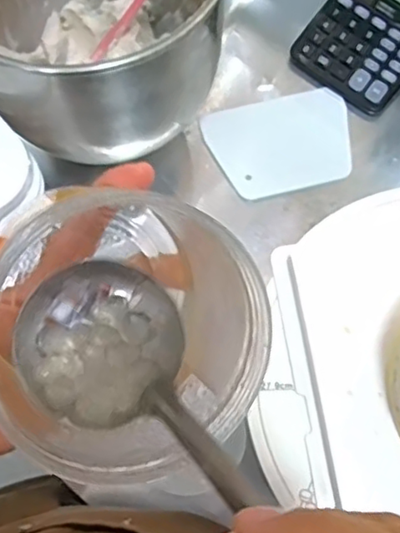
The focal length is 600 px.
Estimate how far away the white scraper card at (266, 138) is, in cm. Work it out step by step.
Edge pixels: (203, 140), (346, 107)
Real span ≈ 15.0 cm
Span in pixels = √((346 − 203)² + (140 − 107)²) = 147 px
Distance from the camera = focal length × real span / span in pixels = 600 × 15.0 / 147 = 61.2 cm
